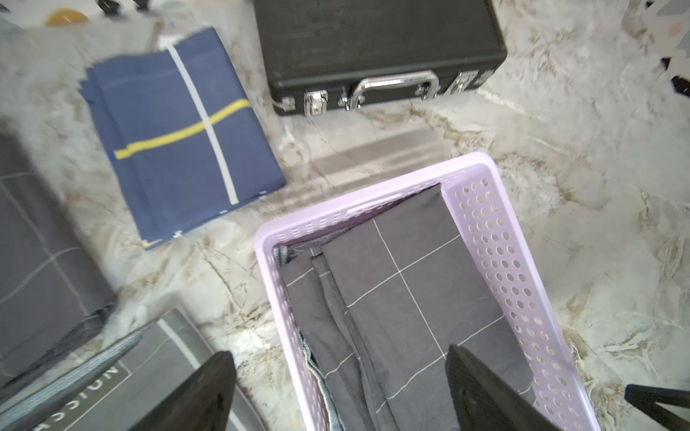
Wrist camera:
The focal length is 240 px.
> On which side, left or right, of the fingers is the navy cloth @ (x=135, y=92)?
left
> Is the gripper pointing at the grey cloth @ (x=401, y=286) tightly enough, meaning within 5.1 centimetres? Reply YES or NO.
NO
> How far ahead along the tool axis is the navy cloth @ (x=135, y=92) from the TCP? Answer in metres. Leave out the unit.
0.255
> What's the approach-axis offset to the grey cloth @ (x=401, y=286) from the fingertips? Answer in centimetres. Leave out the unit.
13.7
